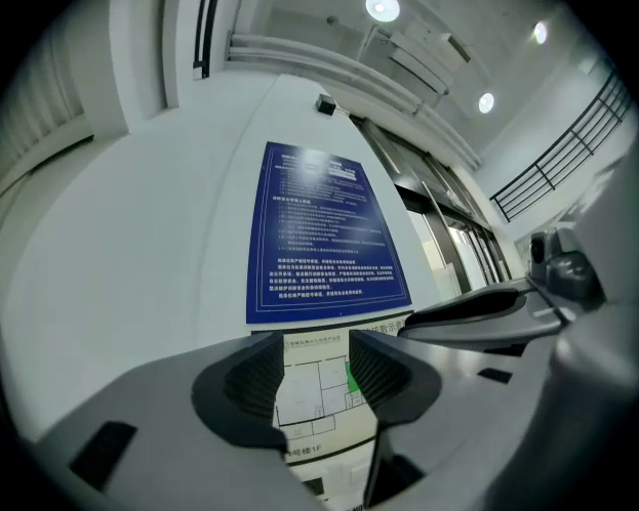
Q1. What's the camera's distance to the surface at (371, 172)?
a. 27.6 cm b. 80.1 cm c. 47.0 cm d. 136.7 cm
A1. c. 47.0 cm

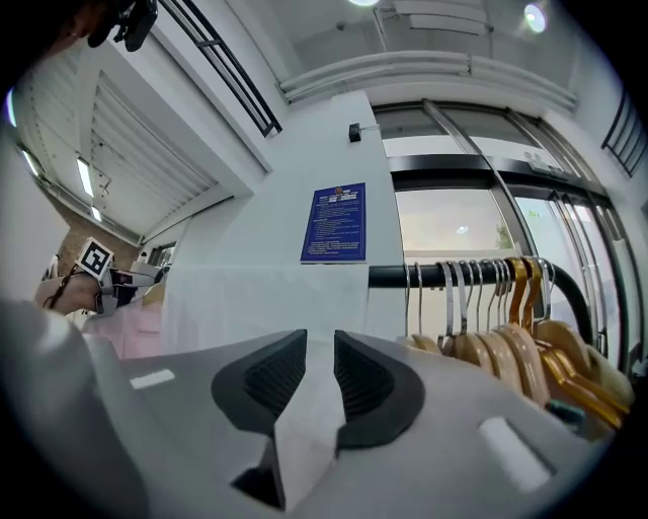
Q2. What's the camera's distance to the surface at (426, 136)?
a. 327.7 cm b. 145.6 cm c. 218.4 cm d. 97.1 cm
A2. b. 145.6 cm

